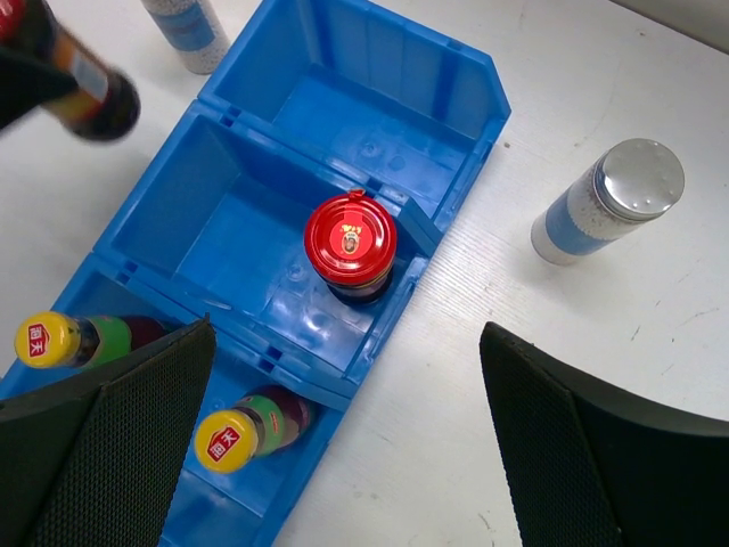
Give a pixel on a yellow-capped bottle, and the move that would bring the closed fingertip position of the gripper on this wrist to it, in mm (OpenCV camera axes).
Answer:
(46, 339), offset (-178, 17, 106)

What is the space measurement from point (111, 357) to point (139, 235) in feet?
0.404

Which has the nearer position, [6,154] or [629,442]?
[629,442]

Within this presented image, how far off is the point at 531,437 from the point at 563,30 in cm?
53.7

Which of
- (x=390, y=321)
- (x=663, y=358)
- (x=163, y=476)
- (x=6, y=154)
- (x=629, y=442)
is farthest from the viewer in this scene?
(x=6, y=154)

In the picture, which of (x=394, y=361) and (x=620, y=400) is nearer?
(x=620, y=400)

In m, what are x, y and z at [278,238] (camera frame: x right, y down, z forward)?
(-0.089, -0.043, 0.461)

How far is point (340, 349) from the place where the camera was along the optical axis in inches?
17.17

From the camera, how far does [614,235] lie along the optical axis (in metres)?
0.346

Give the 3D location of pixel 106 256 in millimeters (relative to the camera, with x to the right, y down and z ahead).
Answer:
(-204, -18, 350)

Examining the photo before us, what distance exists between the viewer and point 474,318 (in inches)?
17.32

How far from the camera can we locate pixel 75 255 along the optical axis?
0.468 m

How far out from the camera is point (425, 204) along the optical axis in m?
0.460

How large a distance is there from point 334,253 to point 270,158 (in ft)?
0.394

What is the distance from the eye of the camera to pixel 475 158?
16.31 inches

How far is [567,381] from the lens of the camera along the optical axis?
93 mm

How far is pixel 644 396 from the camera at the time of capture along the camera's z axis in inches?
16.54

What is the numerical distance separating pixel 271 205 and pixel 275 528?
0.985 feet
